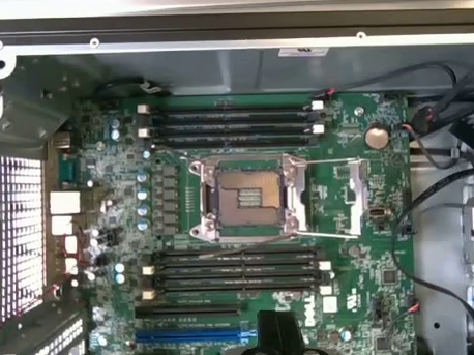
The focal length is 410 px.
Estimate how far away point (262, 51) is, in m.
0.249
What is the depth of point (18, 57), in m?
0.211
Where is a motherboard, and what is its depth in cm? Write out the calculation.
Pixel: (230, 207)
Opposite edges: (78, 247), (395, 217)
Apparent size = √((395 - 78)² + (247 - 217)²) = 318 px
Physical size ≈ 27.7 cm
Depth = focal length · physical size / apparent size = 410 · 27.7 / 318 = 35.7 cm
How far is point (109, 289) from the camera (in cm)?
35.5
